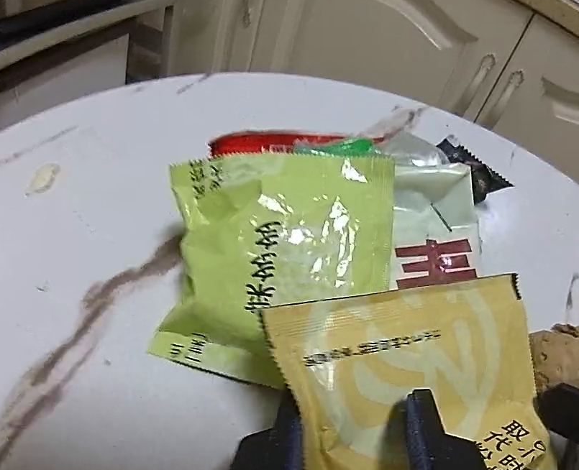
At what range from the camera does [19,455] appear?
0.371 ft

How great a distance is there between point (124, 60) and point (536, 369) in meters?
0.833

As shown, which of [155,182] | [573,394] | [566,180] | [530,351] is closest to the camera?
[573,394]

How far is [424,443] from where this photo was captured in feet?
0.295

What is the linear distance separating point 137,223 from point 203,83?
0.125 m

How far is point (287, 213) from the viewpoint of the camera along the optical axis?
15.0 cm

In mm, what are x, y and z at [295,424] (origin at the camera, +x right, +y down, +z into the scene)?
(1, 44, 100)

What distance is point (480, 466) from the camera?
0.262 feet

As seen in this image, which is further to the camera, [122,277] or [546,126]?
[546,126]

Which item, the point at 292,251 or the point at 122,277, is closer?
the point at 292,251

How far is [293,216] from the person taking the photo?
15.0cm

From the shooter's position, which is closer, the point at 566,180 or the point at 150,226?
the point at 150,226

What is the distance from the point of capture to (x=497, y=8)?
0.519m

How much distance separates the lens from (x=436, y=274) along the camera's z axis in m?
0.156

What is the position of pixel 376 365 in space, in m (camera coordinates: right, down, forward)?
(0.024, 0.036, 0.119)

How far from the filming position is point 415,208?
16.4cm

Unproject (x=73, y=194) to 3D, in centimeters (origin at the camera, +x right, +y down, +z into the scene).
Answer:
(-10.0, -2.1, 19.2)

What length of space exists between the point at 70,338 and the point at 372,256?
110 millimetres

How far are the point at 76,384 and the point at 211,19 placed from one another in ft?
2.760

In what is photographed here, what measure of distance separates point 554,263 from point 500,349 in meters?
0.120

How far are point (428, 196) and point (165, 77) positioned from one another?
81.2 cm

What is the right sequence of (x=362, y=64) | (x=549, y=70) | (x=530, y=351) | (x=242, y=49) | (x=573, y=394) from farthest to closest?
(x=242, y=49)
(x=362, y=64)
(x=549, y=70)
(x=530, y=351)
(x=573, y=394)

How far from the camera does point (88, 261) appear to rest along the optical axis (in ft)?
0.553
